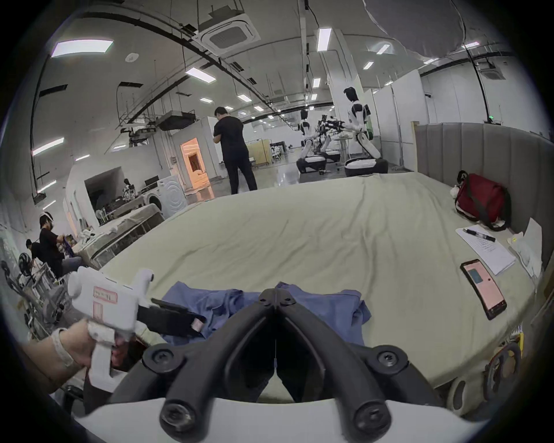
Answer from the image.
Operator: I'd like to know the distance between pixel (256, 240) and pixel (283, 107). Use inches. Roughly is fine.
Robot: 340in
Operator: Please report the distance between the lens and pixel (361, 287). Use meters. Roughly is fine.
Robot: 0.28m
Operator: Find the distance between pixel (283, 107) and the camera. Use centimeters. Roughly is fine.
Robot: 693cm
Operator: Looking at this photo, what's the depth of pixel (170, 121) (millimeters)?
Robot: 4999mm
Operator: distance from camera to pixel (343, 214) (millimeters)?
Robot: 576mm
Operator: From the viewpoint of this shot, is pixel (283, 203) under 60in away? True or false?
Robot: True
